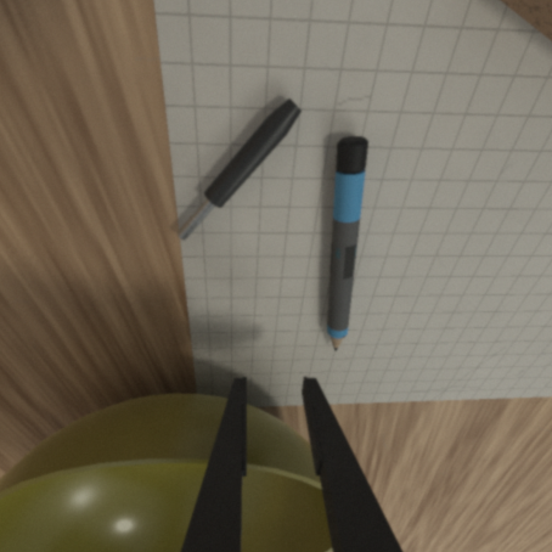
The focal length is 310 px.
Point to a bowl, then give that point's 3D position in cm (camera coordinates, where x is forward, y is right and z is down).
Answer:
(148, 501), at (19.9, -8.5, 14.8)

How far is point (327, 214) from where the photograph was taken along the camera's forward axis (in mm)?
110

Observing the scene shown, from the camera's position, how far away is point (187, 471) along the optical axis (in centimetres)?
20.2

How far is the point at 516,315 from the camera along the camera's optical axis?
0.154m

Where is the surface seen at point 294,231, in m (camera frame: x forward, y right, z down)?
(0.112, 0.006, -0.017)

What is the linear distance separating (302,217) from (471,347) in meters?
0.119

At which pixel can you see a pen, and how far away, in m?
(345, 232), 0.105 m

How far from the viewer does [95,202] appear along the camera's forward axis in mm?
96

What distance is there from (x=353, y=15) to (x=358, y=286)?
90 mm

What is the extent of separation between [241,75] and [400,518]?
0.389 metres

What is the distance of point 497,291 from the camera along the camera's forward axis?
14.3 centimetres

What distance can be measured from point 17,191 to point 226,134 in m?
0.070

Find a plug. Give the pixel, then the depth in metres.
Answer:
(243, 163), 0.088 metres

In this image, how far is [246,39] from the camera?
0.076m

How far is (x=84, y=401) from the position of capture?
156 millimetres

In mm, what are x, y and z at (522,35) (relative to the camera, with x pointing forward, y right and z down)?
(86, 65, -65)

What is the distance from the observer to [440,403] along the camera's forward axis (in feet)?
0.638
